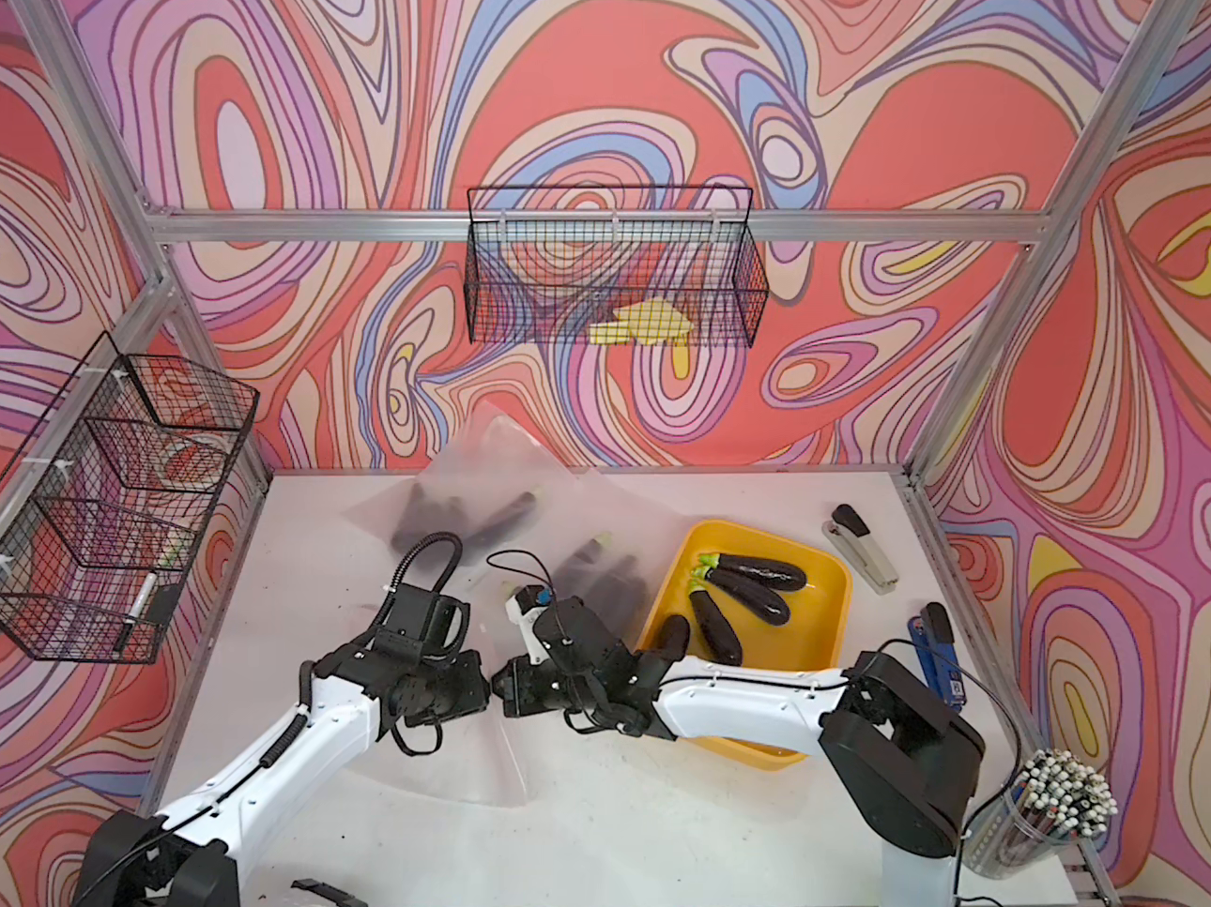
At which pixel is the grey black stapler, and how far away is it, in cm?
(843, 530), 110.2 cm
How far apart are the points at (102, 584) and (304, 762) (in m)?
0.422
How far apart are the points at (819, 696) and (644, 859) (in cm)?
40.8
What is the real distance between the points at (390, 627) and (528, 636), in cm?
37.2
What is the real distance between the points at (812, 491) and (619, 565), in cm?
39.8
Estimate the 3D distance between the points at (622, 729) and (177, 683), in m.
0.703
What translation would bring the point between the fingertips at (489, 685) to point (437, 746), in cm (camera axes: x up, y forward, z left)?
-3.4, -14.2, 4.0
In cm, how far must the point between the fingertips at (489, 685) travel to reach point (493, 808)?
15.4
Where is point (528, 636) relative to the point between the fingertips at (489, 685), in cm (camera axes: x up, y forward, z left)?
3.9, 15.5, -4.3
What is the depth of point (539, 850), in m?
0.828
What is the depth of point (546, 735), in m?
0.921
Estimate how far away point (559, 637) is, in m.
0.685
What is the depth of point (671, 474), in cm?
125.0
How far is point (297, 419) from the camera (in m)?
1.174
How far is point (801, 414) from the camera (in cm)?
118.3
